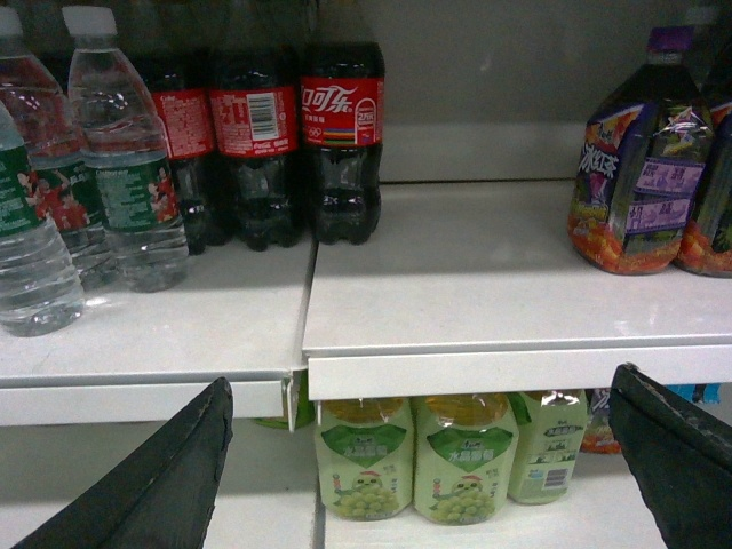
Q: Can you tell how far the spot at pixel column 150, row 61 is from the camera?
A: roughly 0.379 meters
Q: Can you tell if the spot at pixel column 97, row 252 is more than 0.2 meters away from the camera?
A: yep
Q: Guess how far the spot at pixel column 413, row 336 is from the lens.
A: roughly 0.321 meters
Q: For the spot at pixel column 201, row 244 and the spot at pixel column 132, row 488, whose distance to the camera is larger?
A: the spot at pixel column 201, row 244
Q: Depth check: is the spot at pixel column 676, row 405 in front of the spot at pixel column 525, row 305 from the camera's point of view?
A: yep
